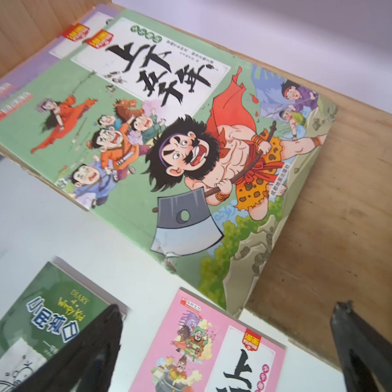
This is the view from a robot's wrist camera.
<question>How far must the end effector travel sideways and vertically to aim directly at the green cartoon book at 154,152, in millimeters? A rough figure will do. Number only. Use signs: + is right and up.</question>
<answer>(-54, 39)</answer>
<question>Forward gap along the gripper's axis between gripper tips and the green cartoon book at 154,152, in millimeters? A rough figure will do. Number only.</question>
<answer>97</answer>
